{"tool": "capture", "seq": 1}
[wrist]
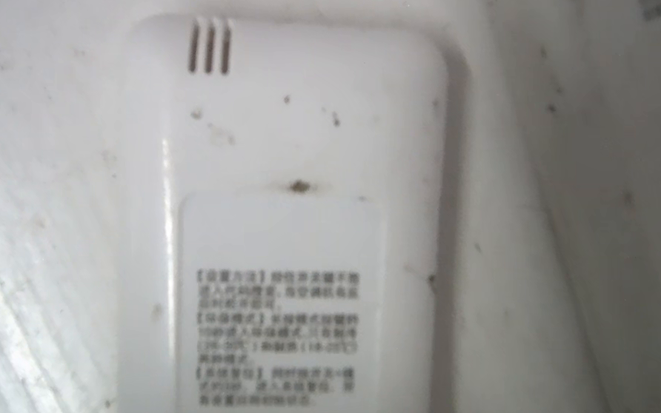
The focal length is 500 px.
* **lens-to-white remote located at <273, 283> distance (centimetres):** 7.9
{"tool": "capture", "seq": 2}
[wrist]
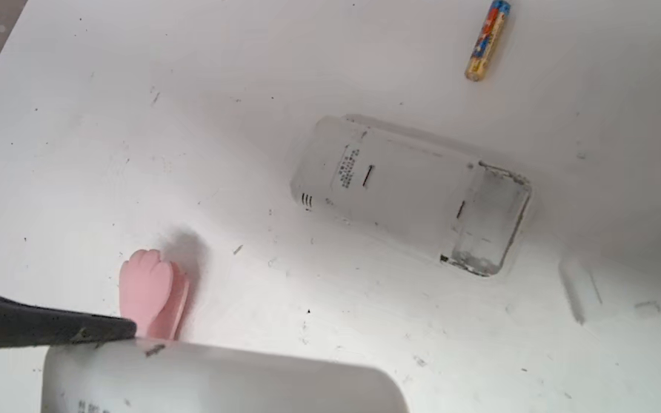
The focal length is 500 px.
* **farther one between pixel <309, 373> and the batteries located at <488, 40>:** batteries located at <488, 40>
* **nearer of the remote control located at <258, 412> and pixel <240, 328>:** remote control located at <258, 412>
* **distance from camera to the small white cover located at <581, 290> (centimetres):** 22.9
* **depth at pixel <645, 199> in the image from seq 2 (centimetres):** 22.8
